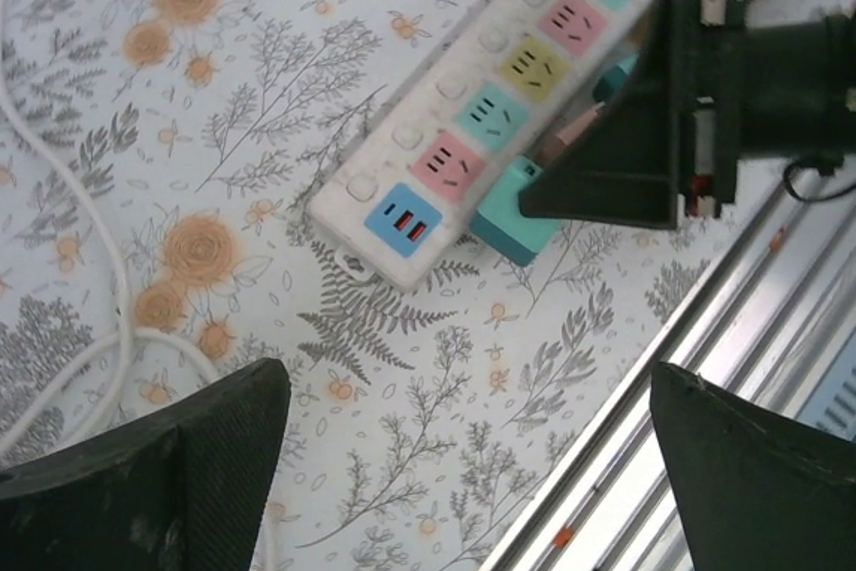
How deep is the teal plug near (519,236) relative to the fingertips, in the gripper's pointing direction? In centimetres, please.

14.8 centimetres

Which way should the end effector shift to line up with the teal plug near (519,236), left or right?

right

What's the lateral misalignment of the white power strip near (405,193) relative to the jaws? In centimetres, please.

left 3.7 centimetres

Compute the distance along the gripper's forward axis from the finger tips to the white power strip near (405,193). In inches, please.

7.4 inches

